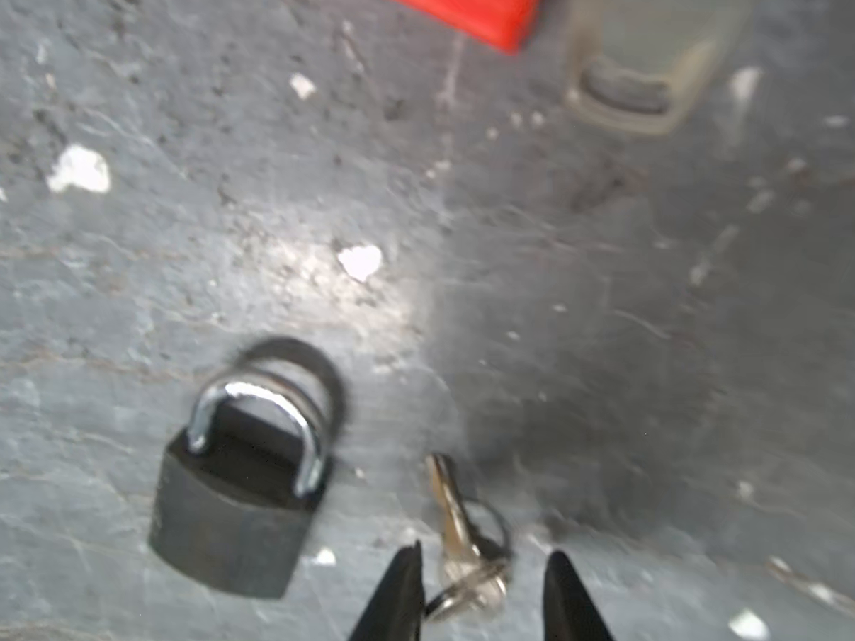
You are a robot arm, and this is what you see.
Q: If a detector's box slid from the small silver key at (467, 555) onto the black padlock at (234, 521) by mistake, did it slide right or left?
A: Left
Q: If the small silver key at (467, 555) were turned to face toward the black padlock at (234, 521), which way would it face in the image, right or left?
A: Left
